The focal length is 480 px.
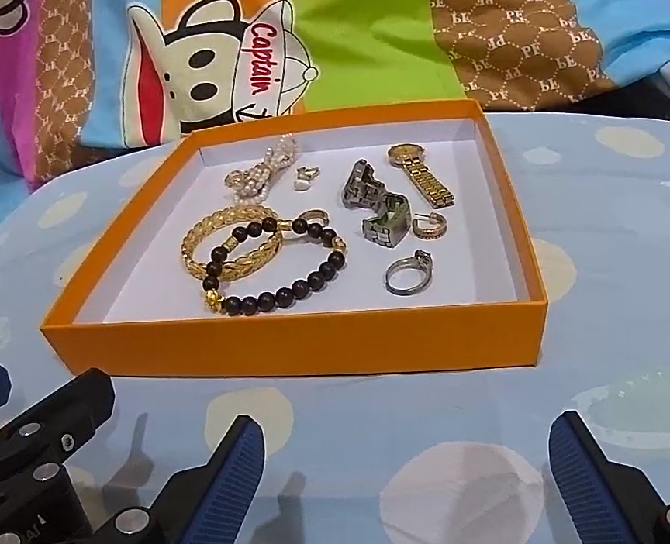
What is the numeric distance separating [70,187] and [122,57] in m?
0.167

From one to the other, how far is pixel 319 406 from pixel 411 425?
34 mm

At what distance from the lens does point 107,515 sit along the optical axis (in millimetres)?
145

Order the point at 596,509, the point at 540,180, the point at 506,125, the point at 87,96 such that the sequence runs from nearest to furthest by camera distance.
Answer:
1. the point at 596,509
2. the point at 540,180
3. the point at 506,125
4. the point at 87,96

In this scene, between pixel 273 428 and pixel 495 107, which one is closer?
pixel 273 428

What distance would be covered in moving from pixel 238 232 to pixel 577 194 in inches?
7.19

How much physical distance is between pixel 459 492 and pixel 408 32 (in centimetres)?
42.9

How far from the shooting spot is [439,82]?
426 mm

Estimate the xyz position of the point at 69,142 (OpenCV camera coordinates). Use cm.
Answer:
(-31.3, -15.1, 48.7)

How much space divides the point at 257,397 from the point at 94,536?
0.358ft

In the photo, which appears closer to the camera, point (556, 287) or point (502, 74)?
point (556, 287)

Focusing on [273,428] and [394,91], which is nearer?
[273,428]

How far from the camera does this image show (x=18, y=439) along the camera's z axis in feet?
0.313

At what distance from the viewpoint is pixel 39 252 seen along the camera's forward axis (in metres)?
0.318

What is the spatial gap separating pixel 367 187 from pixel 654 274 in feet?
0.508

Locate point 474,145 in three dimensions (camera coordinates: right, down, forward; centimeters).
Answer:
(9.1, -8.6, 30.4)

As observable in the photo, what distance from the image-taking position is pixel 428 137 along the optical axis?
317 millimetres

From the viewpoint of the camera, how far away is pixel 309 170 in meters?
0.307

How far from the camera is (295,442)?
15.8 cm

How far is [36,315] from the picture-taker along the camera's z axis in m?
0.254

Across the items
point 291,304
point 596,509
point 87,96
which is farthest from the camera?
point 87,96

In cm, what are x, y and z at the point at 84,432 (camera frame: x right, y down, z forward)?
(-7.7, 4.6, 12.5)

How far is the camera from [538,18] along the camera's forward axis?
0.376 m
